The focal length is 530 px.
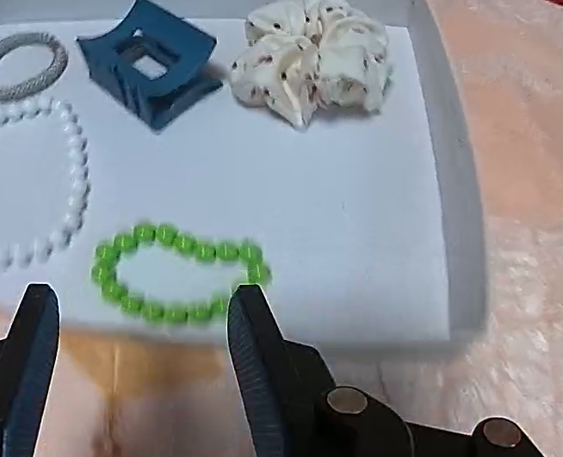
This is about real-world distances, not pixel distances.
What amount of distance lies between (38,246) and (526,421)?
22.6 centimetres

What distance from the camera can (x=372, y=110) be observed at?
0.27 m

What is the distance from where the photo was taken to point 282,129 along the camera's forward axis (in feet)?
0.85

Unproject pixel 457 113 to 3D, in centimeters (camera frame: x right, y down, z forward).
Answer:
(8.4, -5.0, 23.5)

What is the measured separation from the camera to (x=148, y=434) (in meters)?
0.19

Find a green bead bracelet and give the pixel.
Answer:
(182, 274)

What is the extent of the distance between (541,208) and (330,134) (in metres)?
0.12

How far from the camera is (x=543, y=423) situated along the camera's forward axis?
0.631 ft

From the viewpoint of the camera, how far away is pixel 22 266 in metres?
0.21

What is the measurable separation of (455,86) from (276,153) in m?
0.09

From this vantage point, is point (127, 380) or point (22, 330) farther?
point (127, 380)

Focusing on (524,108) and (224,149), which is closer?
(224,149)

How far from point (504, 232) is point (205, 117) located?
0.16 m

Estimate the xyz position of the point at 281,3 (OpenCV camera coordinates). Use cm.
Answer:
(0.4, -11.9, 26.8)

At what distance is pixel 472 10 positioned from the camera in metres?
0.32

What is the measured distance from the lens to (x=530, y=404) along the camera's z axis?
0.20 metres

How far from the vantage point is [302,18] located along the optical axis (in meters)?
0.26

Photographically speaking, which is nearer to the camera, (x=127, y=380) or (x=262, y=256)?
(x=127, y=380)
